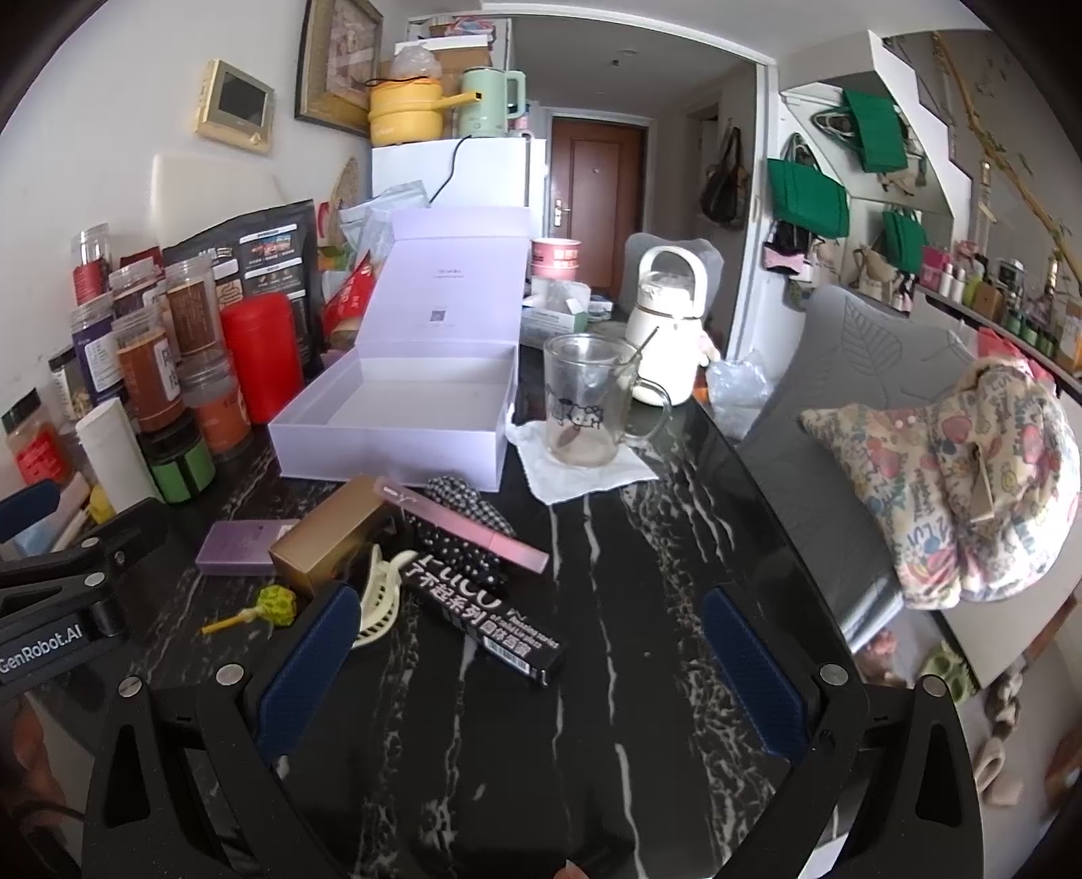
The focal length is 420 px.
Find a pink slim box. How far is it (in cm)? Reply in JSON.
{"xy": [473, 524], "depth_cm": 28.0}
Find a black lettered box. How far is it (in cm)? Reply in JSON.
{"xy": [487, 625], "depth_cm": 22.6}
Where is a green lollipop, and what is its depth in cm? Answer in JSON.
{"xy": [273, 605], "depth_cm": 21.7}
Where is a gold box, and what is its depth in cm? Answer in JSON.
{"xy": [332, 544], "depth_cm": 24.6}
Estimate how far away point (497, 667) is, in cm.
22.2
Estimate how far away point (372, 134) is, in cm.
87.1
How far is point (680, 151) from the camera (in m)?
2.491
